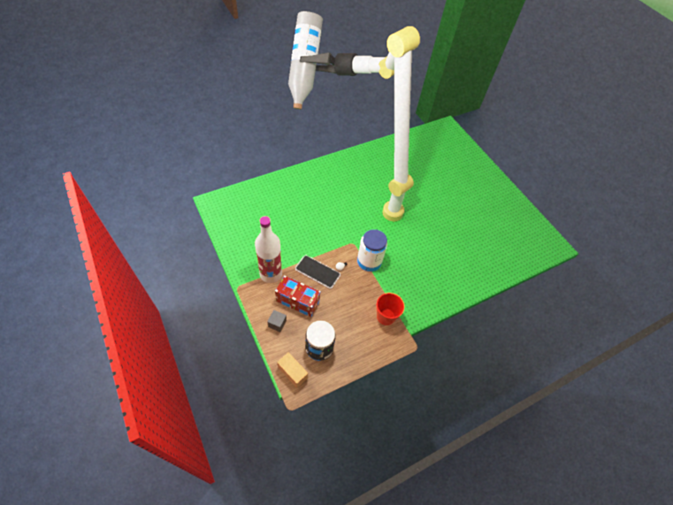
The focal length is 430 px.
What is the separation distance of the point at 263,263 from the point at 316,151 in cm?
163.8

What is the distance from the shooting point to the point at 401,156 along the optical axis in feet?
4.64

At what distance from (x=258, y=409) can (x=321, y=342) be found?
88.0cm

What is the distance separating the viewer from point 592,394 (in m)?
2.08

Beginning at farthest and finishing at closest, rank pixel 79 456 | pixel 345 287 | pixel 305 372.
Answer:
pixel 79 456 → pixel 345 287 → pixel 305 372

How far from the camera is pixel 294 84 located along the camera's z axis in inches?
59.99

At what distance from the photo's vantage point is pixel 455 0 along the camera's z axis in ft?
7.90

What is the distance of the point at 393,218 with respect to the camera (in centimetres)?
162.3

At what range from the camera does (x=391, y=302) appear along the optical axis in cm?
140.5

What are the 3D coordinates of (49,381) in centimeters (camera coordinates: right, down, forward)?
(-129.3, 58.3, 193.7)

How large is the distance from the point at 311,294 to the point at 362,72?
29.60 inches

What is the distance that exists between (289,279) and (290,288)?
0.106 feet

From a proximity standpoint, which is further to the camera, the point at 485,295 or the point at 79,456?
the point at 79,456

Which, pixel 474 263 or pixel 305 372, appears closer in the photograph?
pixel 305 372

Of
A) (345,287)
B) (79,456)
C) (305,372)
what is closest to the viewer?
(305,372)

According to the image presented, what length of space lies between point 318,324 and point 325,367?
0.486 feet

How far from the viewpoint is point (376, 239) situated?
1.42 meters

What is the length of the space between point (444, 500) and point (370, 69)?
170.3cm

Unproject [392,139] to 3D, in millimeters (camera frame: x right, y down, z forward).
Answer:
(242, -492, 1891)

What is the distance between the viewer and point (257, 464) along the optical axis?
181.4cm

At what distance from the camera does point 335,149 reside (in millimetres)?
2869

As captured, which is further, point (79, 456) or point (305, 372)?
point (79, 456)

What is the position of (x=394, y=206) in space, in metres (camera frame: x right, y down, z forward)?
(0.214, -0.168, 1.593)
